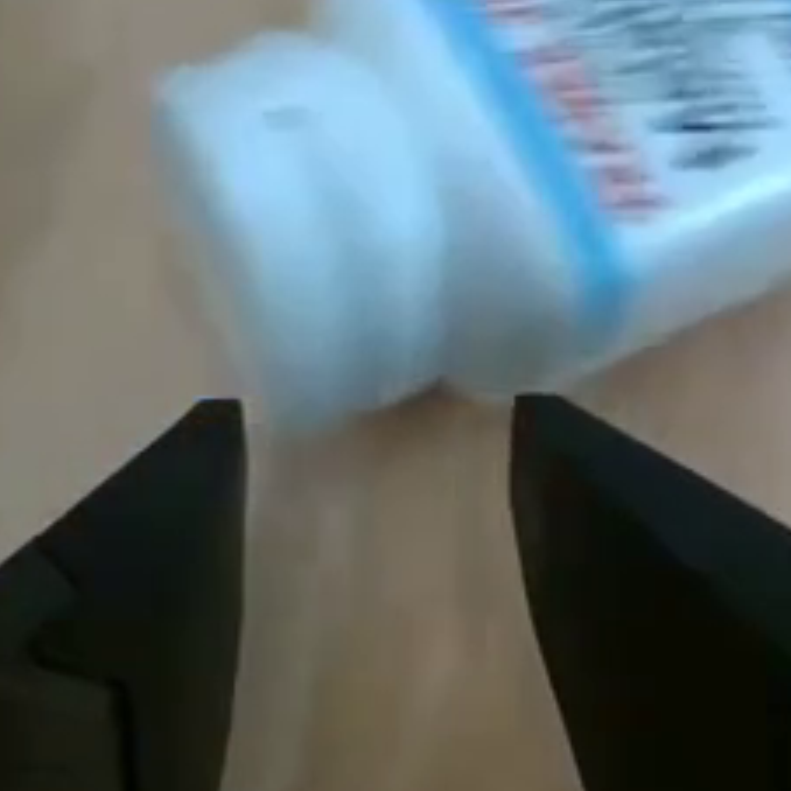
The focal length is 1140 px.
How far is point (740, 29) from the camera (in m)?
0.109
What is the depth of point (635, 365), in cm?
13.7
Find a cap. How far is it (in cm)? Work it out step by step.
Position in the image: (288, 152)
Edges: (246, 44), (383, 404)
Span in the image = √((383 − 246)² + (404 − 44)²) = 385 px
Actual span ≈ 3.7 cm
Depth = focal length × actual span / span in the image = 1140 × 3.7 / 385 = 11.0 cm
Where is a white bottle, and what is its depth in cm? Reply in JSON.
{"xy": [656, 68], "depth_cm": 10.6}
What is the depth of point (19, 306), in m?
0.135
